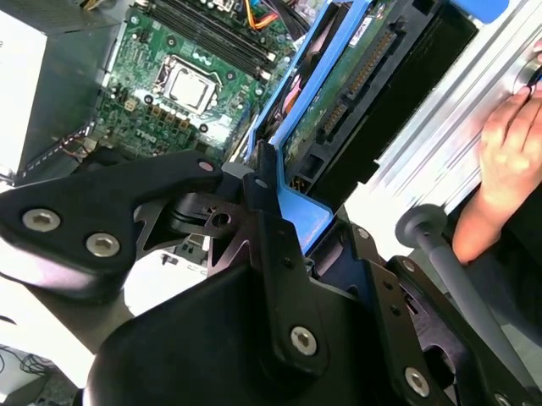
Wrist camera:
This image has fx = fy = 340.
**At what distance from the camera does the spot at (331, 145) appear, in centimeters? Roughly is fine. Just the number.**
13

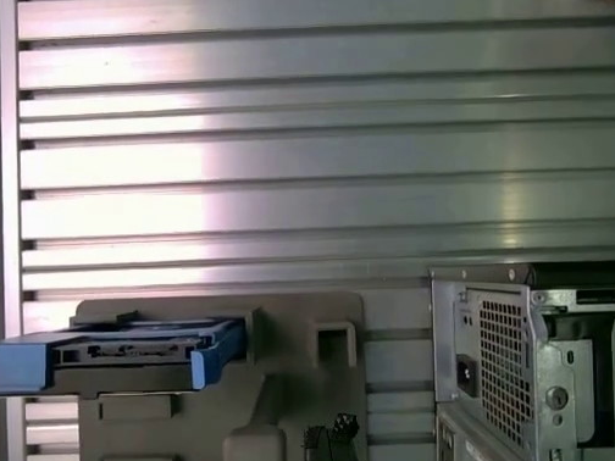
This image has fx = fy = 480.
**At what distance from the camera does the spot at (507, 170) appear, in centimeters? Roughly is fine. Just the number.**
38

